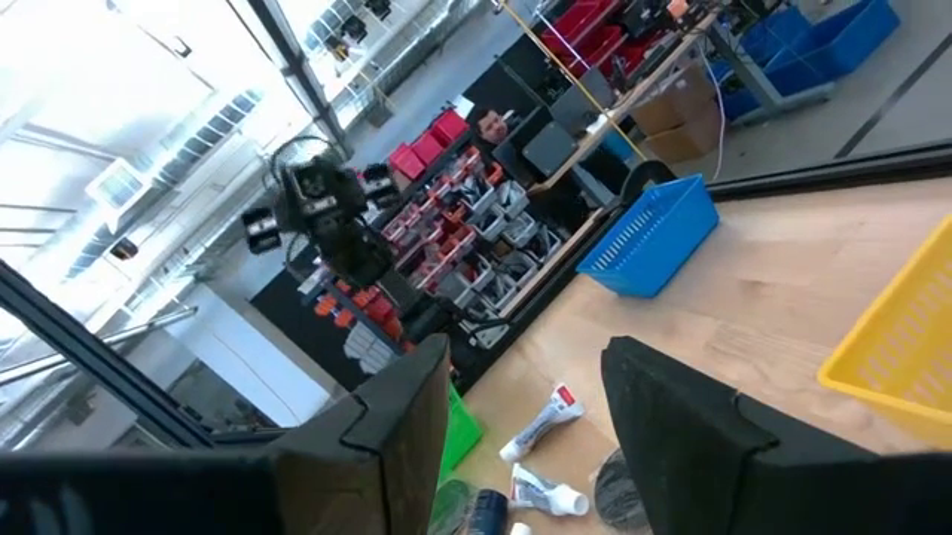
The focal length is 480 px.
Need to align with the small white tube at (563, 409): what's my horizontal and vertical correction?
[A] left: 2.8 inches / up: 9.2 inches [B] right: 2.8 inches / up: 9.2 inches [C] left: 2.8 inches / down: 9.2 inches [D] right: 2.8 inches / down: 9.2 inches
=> [D] right: 2.8 inches / down: 9.2 inches
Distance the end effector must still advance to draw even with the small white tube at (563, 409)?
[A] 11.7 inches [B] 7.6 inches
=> [A] 11.7 inches
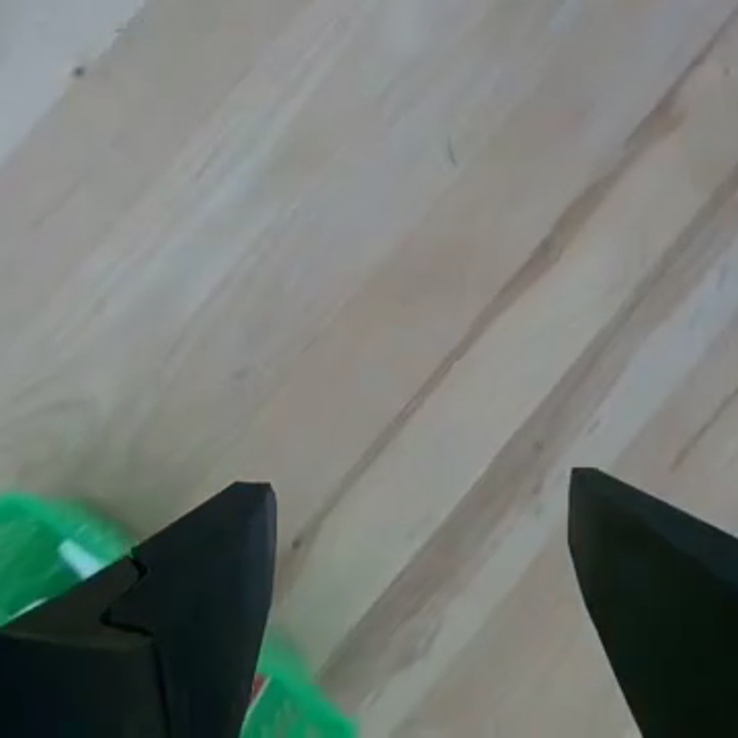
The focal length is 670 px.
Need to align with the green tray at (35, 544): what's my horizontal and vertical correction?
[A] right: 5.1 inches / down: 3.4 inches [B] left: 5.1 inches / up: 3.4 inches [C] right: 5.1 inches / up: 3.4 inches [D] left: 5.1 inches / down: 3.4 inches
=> [D] left: 5.1 inches / down: 3.4 inches
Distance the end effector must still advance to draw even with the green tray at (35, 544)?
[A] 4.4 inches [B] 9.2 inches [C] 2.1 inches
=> [A] 4.4 inches
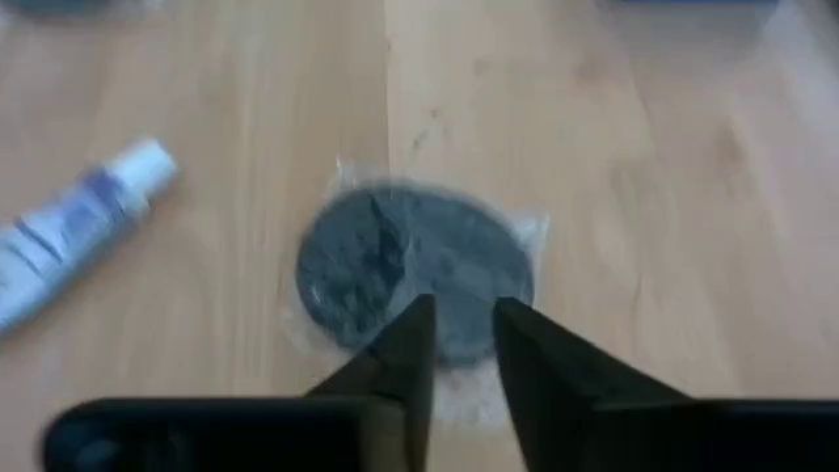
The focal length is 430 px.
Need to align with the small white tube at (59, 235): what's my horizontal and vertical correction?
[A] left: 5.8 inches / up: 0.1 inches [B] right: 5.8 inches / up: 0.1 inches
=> [A] left: 5.8 inches / up: 0.1 inches
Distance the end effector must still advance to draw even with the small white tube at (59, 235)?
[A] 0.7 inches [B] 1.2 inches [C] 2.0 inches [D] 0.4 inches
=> [C] 2.0 inches
